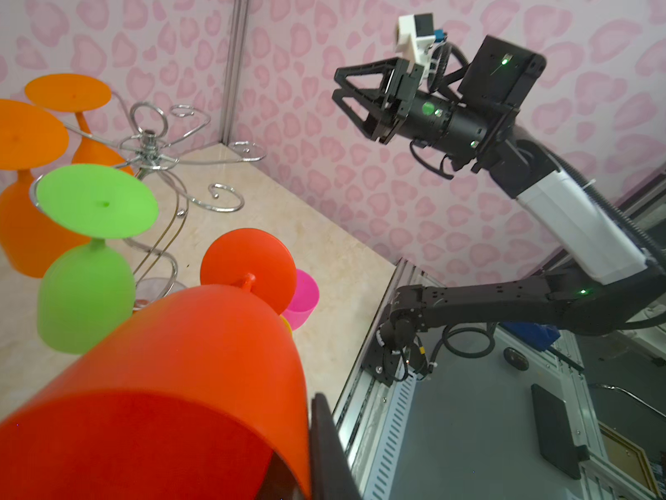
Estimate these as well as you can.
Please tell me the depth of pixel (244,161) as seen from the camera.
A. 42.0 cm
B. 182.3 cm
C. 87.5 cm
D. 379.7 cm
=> C
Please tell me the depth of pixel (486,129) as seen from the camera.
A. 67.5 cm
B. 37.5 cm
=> B
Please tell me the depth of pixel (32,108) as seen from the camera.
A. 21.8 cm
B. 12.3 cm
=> A
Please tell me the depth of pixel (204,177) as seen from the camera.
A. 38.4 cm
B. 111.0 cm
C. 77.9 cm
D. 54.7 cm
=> C
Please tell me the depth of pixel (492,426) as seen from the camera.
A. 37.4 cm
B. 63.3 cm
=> B
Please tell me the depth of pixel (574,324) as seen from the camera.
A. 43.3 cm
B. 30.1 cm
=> A
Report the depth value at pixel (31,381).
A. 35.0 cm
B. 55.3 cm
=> A
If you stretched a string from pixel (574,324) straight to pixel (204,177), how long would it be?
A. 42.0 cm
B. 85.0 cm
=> B
